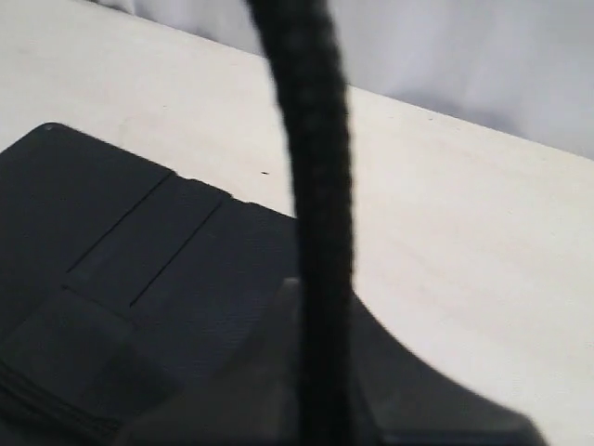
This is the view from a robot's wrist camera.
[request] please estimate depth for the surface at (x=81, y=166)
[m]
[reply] It's 0.272 m away.
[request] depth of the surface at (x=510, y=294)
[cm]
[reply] Around 29.1 cm.
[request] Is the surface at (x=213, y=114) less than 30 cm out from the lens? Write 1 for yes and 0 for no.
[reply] 0
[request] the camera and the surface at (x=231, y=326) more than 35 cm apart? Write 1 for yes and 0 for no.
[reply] 0
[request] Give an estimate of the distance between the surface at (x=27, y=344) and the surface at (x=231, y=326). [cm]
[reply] About 8.8 cm apart.
